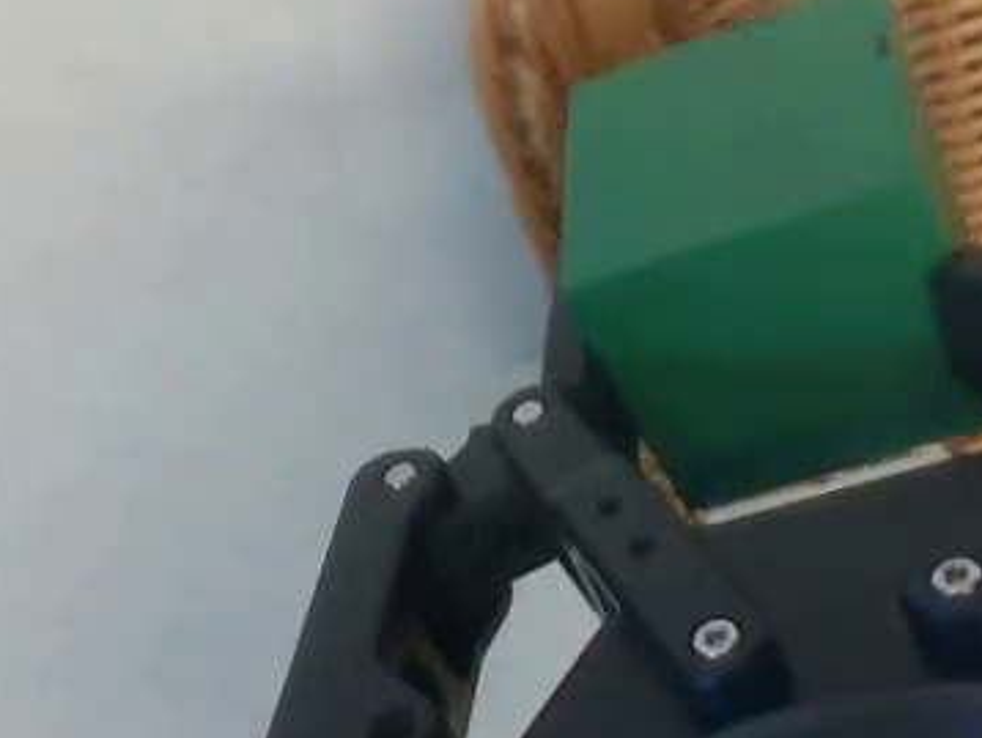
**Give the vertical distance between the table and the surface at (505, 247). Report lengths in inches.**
The surface at (505, 247) is 0.0 inches above the table.

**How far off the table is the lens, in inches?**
The lens's height over the table is 13.2 inches.

